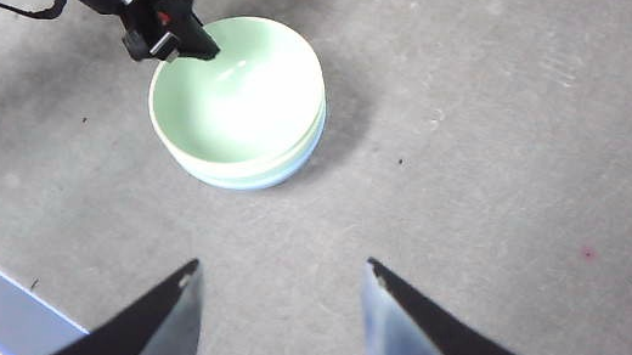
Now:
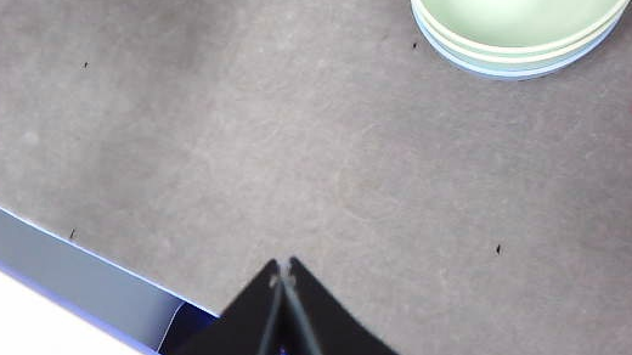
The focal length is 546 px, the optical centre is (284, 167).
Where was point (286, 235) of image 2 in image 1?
[257, 317]
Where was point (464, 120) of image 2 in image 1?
[438, 234]
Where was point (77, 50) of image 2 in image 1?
[78, 104]
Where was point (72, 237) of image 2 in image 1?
[33, 287]
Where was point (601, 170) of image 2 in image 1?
[554, 300]
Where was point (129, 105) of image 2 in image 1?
[121, 165]
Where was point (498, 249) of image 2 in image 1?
out of view
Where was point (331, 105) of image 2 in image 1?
[317, 199]
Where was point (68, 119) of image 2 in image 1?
[55, 168]
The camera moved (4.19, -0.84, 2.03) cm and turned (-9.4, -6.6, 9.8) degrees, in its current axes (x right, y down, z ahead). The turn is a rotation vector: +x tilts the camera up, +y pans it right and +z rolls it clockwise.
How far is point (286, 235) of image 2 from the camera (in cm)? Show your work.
Match in image 1: (257, 317)
Lens distortion: small
With the camera's turn undone = (257, 317) rotated by (9.4, 6.6, -9.8) degrees = (337, 222)
Parallax in x = 337 - 286 = 51 px
Pixels from centre = 337 - 284 = 53 px
Depth = (focal length * move right - pixels from centre * move ahead) / parallax = (546 * 4.19 - 53 * 2.03) / 51 = (2287.74 - 107.59) / 51 = 2180.15 / 51 = 42.7 cm
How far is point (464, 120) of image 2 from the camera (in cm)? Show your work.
Match in image 1: (438, 234)
Lens distortion: small
With the camera's turn undone = (438, 234) rotated by (9.4, 6.6, -9.8) degrees = (510, 112)
Parallax in x = 510 - 464 = 46 px
Pixels from centre = 510 - 284 = 226 px
Depth = (focal length * move right - pixels from centre * move ahead) / parallax = (546 * 4.19 - 226 * 2.03) / 46 = (2287.74 - 458.78) / 46 = 1828.96 / 46 = 39.8 cm
